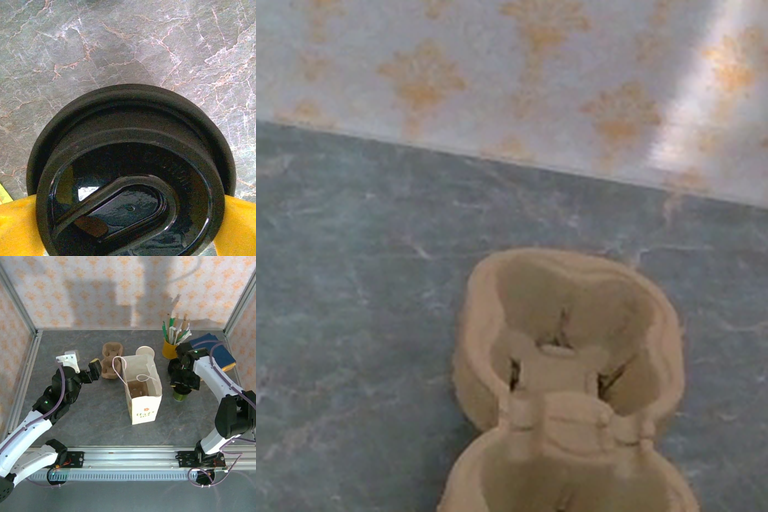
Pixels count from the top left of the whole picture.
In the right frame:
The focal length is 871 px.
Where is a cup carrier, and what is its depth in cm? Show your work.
Location: (564, 477)
Edge pixels: (454, 468), (695, 497)
Size in pixels = √((695 − 454)² + (497 − 468)²) = 243 px
Physical size ≈ 10.1 cm
Depth = focal length × physical size / size in pixels = 871 × 10.1 / 243 = 36.2 cm
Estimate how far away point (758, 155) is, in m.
0.665
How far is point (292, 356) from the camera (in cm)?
44.0
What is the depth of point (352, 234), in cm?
51.4
